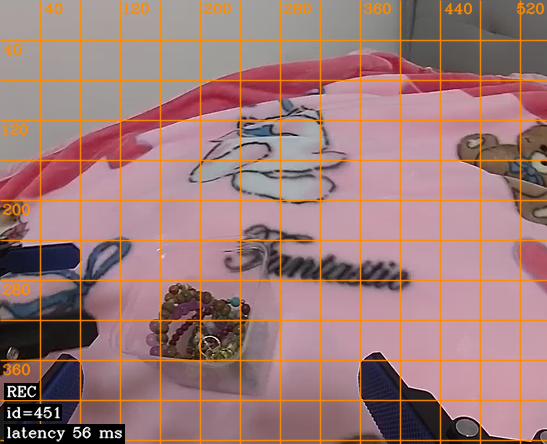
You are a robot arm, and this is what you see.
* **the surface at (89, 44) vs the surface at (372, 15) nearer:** surface at (89, 44)
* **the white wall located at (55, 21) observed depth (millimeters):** 528
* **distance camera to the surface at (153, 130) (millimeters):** 544
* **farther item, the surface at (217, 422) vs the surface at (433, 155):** surface at (433, 155)
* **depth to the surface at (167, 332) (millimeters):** 235
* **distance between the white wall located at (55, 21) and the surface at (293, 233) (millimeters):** 676
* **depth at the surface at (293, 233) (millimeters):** 322
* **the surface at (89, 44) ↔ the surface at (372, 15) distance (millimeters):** 783
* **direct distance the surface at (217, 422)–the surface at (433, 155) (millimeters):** 394
